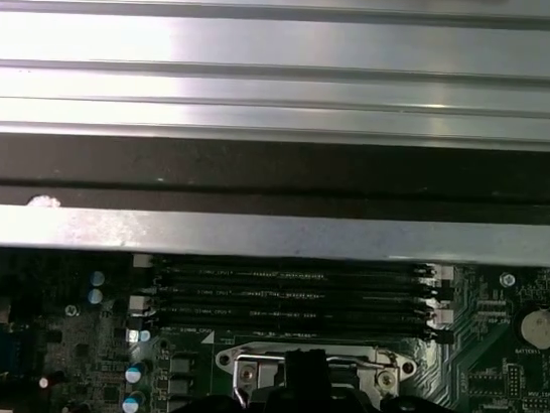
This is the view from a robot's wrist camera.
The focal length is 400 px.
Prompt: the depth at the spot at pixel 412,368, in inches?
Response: Roughly 8.0 inches.

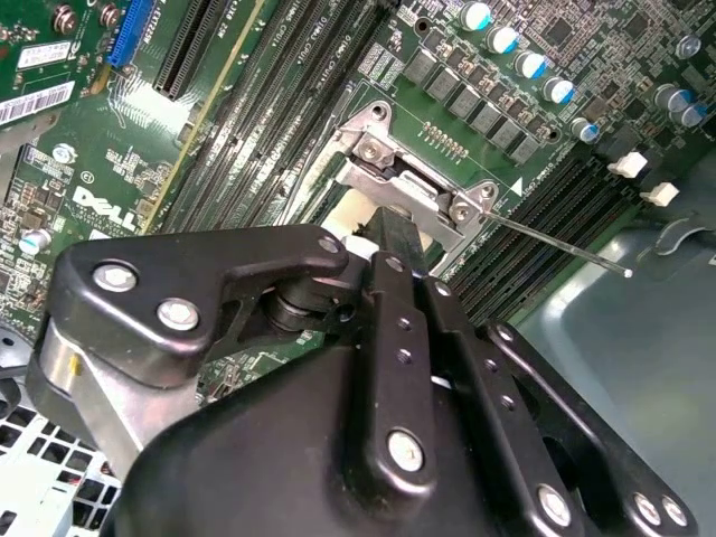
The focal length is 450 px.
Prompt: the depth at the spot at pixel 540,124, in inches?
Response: Roughly 6.7 inches.

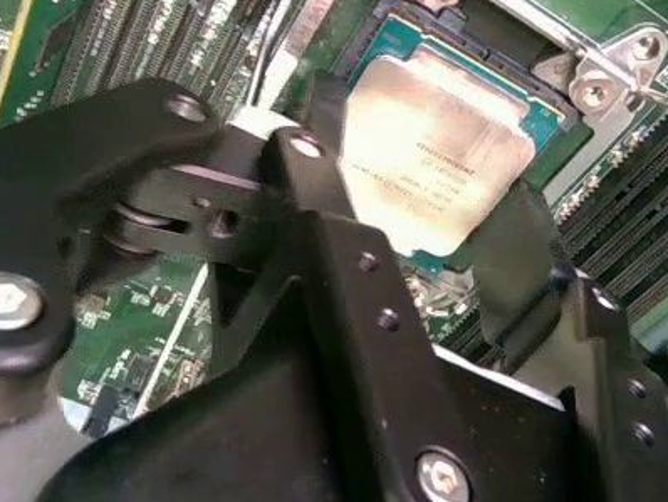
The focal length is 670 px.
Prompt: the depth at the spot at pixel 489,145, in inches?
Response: Roughly 5.7 inches.

